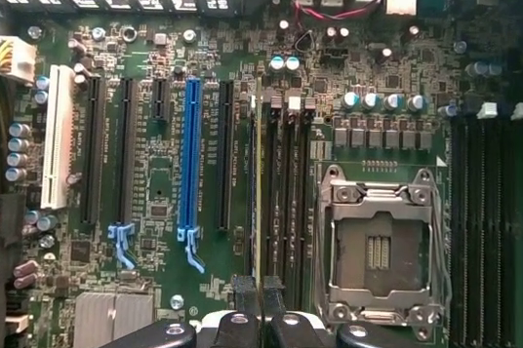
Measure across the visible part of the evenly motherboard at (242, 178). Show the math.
Physical span ~ 29.6 cm
Endpoints: (15, 189), (492, 168)
Span in pixels = sqrt((492 - 15)**2 + (189 - 168)**2) = 477 px
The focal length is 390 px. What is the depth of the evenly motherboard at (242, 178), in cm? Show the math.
Depth = focal length * physical span / span in pixels = 390 * 29.6 / 477 = 24.2 cm
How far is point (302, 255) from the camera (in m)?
0.232
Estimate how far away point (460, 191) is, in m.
0.232
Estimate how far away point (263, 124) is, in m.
0.238
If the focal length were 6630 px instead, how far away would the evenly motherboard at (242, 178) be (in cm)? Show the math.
Depth = focal length * physical span / span in pixels = 6630 * 29.6 / 477 = 411.4 cm
